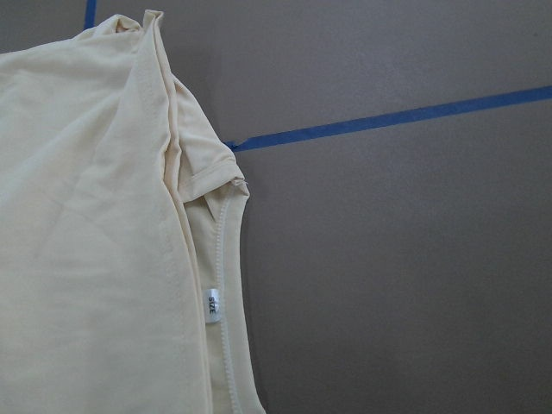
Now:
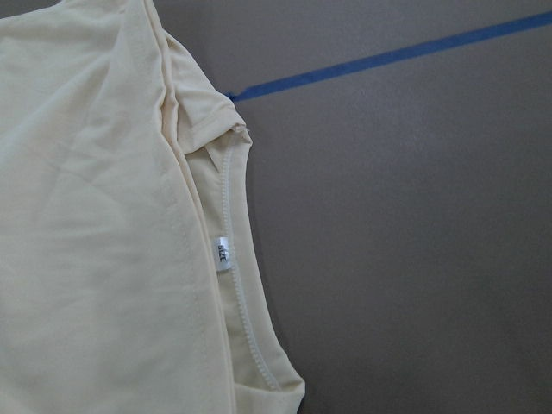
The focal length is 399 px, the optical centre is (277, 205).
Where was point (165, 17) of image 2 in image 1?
[175, 60]
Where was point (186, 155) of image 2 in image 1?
[185, 203]
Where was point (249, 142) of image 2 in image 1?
[247, 195]
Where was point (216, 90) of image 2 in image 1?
[219, 140]
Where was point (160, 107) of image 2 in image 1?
[164, 153]
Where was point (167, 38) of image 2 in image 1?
[175, 83]
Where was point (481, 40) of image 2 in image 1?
[477, 110]
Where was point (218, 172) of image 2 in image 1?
[215, 222]
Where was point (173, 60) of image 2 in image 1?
[180, 106]
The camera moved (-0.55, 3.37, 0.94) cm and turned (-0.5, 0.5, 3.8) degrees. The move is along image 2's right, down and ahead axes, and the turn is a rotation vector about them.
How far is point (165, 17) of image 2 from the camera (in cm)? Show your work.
In image 1: (175, 60)
Lens distortion: small
With the camera's turn undone = (175, 60) rotated by (0.5, -0.5, -3.8) degrees = (161, 63)
Disparity in y = 63 - 17 = 46 px
Pixels from centre = 63 - 205 = -142 px
Depth = (focal length * move down - pixels from centre * move ahead) / disparity = (399 * 3.37 - (-142) * 0.94) / 46 = (1344.63 - (-133.48)) / 46 = 1478.11 / 46 = 32.1 cm
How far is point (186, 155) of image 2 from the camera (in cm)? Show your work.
In image 1: (185, 203)
Lens distortion: small
With the camera's turn undone = (185, 203) rotated by (0.5, -0.5, -3.8) degrees = (181, 206)
Disparity in y = 206 - 155 = 51 px
Pixels from centre = 206 - 205 = 1 px
Depth = (focal length * move down - pixels from centre * move ahead) / disparity = (399 * 3.37 - 1 * 0.94) / 51 = (1344.63 - 0.94) / 51 = 1343.69 / 51 = 26.3 cm
